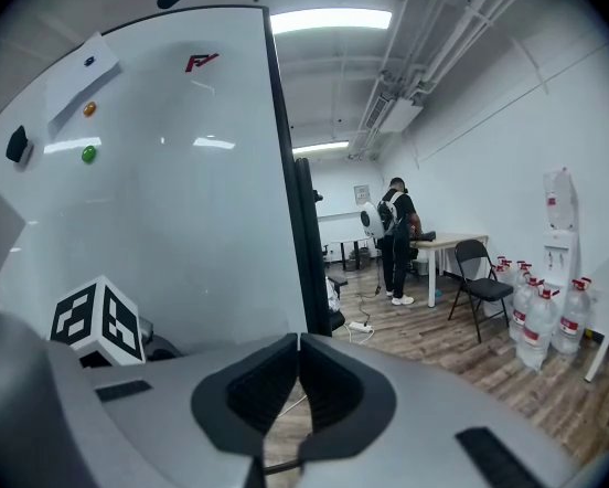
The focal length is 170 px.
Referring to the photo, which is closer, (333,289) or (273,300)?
(273,300)

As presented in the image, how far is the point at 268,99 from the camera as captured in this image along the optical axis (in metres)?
0.241

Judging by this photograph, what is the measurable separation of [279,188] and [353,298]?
254.6cm

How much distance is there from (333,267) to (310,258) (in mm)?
4363

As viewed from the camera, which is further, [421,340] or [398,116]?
[398,116]

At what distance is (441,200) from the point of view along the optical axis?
8.053 feet

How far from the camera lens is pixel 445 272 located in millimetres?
2576

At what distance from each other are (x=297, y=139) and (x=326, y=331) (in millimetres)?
4407

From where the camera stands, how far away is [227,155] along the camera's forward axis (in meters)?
0.224

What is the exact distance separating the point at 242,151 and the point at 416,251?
3.260m

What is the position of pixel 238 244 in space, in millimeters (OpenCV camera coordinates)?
(-95, 0, 232)

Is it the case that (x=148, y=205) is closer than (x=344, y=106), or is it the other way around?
(x=148, y=205)

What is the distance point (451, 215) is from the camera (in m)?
2.270

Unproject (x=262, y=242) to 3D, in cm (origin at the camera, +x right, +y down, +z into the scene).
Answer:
(-6.3, -0.3, 24.3)

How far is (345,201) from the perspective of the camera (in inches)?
185.14

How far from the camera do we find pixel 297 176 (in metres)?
0.252

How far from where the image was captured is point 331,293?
118.2 cm

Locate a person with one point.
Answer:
(395, 240)
